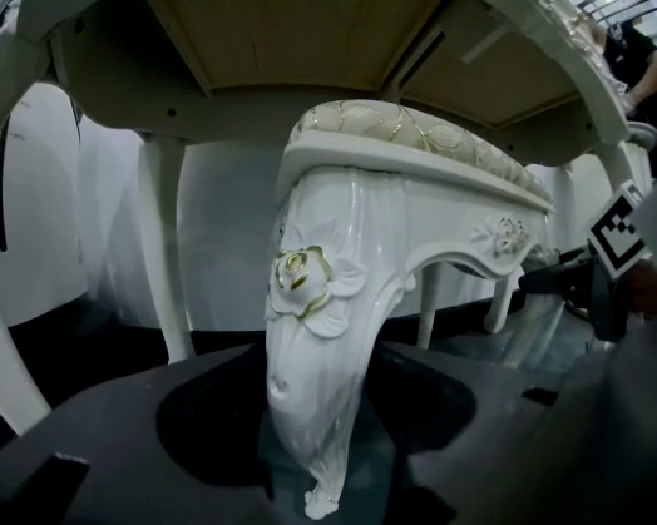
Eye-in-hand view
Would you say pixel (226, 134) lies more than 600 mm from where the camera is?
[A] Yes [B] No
[B] No

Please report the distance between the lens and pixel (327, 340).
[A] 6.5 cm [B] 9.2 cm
[A] 6.5 cm

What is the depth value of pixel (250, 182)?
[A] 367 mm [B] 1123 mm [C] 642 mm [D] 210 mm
[A] 367 mm

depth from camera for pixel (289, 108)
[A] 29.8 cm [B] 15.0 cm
[A] 29.8 cm

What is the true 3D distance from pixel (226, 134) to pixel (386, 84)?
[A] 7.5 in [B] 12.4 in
[B] 12.4 in

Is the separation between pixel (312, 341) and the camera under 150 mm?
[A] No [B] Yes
[B] Yes

